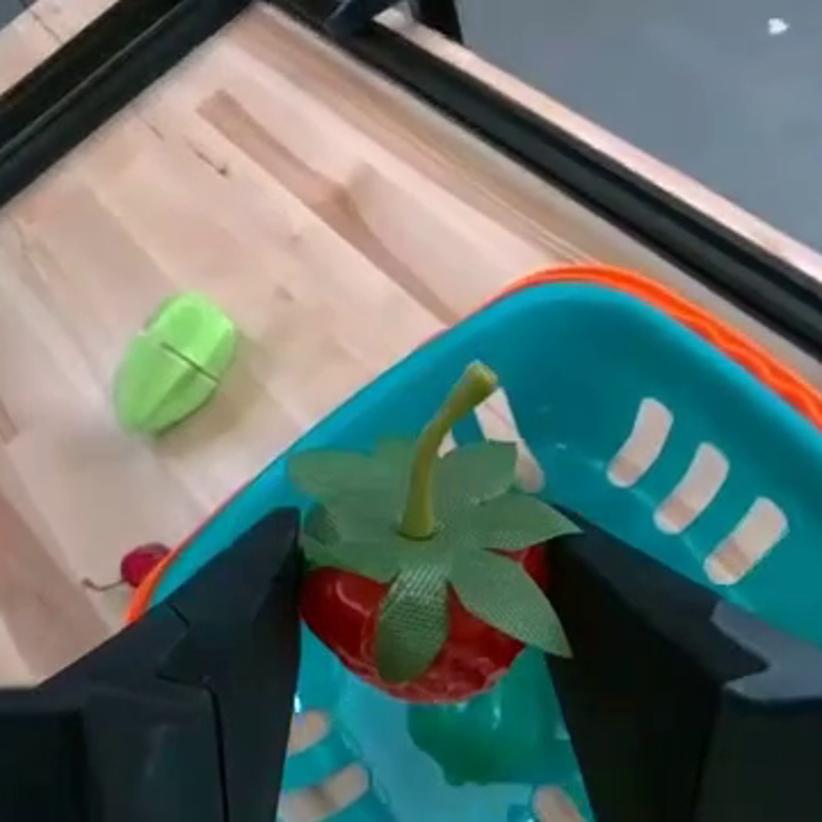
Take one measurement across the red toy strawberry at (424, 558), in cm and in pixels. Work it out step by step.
Real size ≈ 3.5 cm
Opposite edges: (305, 620), (536, 500)
Size in the image = √((536 − 305)² + (620 − 500)²) = 260 px
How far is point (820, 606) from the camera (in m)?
0.24
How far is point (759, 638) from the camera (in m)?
0.07
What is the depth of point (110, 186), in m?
0.49
